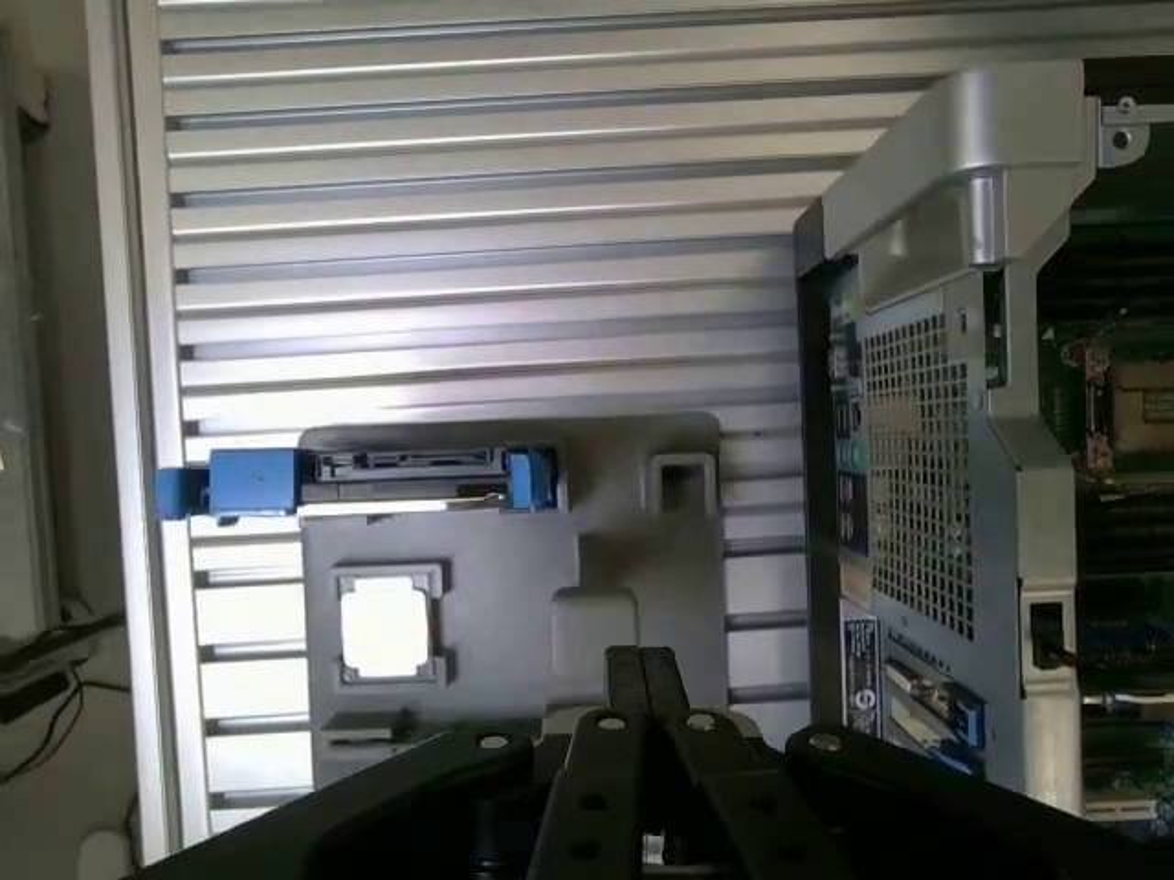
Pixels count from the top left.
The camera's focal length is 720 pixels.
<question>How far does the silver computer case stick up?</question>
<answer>6.5 inches</answer>
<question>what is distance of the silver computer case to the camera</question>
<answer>9.4 inches</answer>
